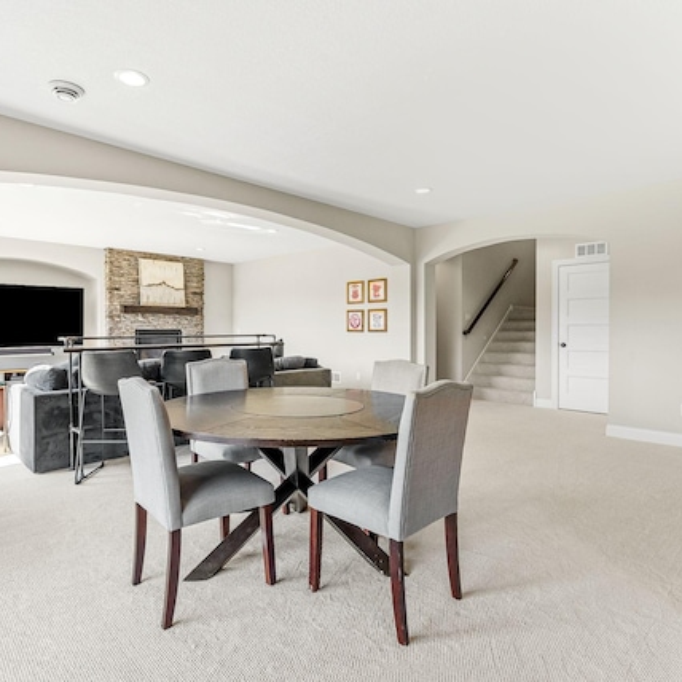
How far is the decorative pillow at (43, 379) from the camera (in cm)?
383.6
